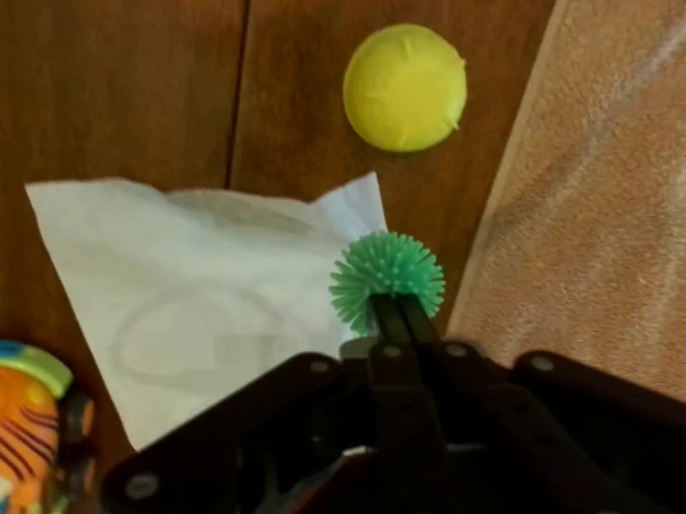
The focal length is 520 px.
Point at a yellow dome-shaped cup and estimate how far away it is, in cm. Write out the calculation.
Position in the image: (404, 79)
Edges: (343, 88), (465, 88)
Apparent size = 465 - 343 = 122 px
True size ≈ 5.6 cm
Distance from the camera = focal length * true size / apparent size = 520 * 5.6 / 122 = 23.9 cm
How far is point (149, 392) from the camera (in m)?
0.310
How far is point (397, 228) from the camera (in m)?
0.291
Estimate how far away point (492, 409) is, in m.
0.097
